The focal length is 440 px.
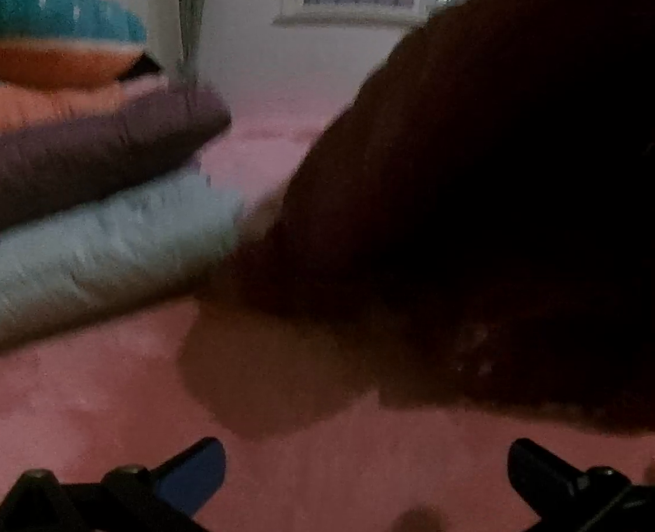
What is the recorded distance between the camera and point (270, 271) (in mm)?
310

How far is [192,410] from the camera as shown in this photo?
0.221 meters

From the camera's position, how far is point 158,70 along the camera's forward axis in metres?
1.519

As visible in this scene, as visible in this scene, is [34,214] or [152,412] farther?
[34,214]

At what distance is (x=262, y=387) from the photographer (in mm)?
240

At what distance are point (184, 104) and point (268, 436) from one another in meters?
0.273

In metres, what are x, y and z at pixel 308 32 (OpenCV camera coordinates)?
(-0.145, -1.416, 2.331)

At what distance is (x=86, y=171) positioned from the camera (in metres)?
0.303

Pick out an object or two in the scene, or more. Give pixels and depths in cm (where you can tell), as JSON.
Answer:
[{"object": "purple quilt", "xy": [61, 160], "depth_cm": 28.0}, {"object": "pink blanket", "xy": [50, 445]}]

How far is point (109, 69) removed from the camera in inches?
34.65

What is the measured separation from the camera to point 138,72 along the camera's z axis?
53.81 inches

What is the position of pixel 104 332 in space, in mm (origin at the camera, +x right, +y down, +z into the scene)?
(-161, 40, 278)

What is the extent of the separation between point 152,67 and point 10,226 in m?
1.498

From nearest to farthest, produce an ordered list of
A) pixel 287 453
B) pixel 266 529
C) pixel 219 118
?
pixel 266 529 → pixel 287 453 → pixel 219 118

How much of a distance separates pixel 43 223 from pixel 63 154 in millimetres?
54

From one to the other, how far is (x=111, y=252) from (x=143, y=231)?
1.05 inches

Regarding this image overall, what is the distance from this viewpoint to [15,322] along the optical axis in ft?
0.804

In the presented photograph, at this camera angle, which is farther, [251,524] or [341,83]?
[341,83]
